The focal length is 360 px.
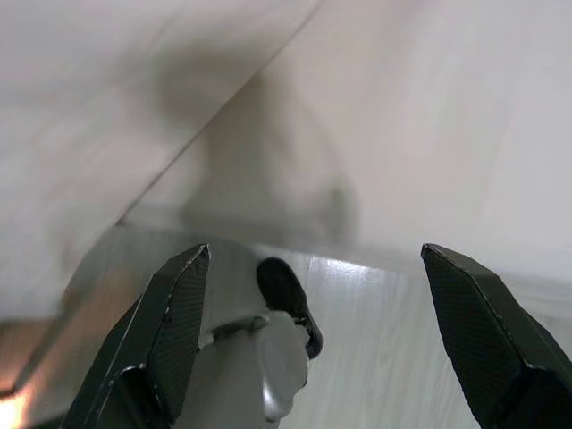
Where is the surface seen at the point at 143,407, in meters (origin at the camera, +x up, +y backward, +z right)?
(-0.038, -0.070, -0.028)

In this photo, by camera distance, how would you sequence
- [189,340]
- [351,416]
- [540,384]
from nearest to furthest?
[540,384] → [189,340] → [351,416]

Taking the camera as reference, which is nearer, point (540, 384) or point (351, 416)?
point (540, 384)

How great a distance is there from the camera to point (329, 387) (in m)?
0.648

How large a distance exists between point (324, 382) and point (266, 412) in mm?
445

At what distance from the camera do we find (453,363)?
91 millimetres

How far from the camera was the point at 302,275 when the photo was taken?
51.4 centimetres

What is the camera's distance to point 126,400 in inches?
2.61

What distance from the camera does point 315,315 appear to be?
1.939 ft

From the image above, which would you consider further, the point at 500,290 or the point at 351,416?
the point at 351,416

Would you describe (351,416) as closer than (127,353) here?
No

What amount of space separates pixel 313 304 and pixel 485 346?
508 millimetres

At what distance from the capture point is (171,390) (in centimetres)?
7.5

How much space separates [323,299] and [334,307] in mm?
27

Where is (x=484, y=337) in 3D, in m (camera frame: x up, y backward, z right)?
(-0.027, -0.077, 0.043)

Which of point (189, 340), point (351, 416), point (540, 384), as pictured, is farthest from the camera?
point (351, 416)

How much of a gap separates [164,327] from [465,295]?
6.9cm

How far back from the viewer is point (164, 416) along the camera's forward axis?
0.074 metres

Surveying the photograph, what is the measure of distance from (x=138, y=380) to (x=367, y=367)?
25.36 inches

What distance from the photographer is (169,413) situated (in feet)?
0.240

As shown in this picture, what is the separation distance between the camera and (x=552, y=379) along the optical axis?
0.209 feet

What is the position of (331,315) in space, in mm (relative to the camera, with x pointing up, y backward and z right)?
(-171, -591, 73)

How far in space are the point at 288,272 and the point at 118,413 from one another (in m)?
0.404
